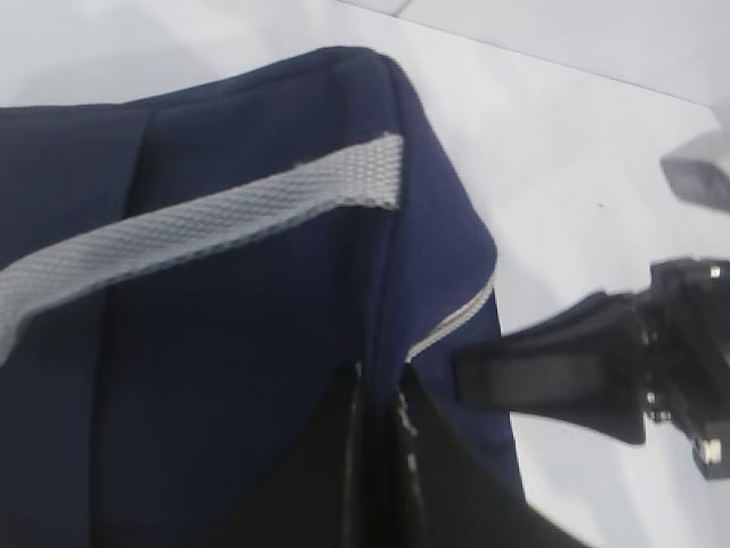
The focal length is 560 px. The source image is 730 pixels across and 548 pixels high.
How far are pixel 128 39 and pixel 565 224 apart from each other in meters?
0.41

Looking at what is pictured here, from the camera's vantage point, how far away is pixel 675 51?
2.175 feet

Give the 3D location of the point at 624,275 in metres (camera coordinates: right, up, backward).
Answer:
(0.268, -0.021, -0.584)

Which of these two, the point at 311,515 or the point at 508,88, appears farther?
the point at 508,88

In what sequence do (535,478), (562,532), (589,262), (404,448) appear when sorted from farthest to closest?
1. (589,262)
2. (535,478)
3. (404,448)
4. (562,532)

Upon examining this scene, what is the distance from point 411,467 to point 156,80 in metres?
0.33

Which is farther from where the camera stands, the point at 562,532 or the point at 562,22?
the point at 562,22

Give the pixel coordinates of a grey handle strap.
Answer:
(195,234)

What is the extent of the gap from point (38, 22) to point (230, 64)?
0.12 metres

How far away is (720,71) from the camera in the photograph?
733mm

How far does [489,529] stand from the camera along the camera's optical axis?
0.06 meters

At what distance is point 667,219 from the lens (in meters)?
0.67

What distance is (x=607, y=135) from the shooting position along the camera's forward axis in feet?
2.14

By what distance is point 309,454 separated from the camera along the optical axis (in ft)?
0.27

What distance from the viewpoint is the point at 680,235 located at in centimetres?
67.6

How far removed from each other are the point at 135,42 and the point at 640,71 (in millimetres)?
595

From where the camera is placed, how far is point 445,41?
53.7cm

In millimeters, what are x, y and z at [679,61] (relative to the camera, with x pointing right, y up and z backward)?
(381, 235, -686)
